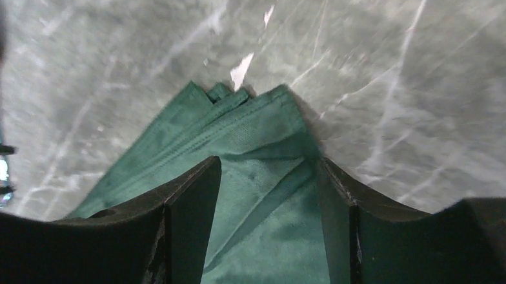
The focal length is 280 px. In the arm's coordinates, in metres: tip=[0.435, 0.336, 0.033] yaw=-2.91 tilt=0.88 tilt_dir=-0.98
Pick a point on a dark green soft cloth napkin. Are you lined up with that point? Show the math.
Dark green soft cloth napkin: at (224, 124)
Going straight down, the gripper lands at: (282, 157)
Error right in the image ≈ -0.038 m
Error up in the image ≈ 0.018 m
Image right, in the arm's axes = (cos(yaw), sin(yaw)) = (cos(-2.91), sin(-2.91)) = (-0.973, -0.230)
Image up, in the arm's axes = (-sin(yaw), cos(yaw)) = (0.230, -0.973)
Move = error right × image right + error up × image up = -0.038 × (-0.973, -0.230) + 0.018 × (0.230, -0.973) = (0.041, -0.009) m
Target = tip + move = (0.435, 0.336) + (0.041, -0.009) = (0.476, 0.327) m
Length of the move = √(0.041² + (-0.009)²) = 0.042 m
Lined up (within 0.02 m)? 0.042 ≥ 0.02, so no
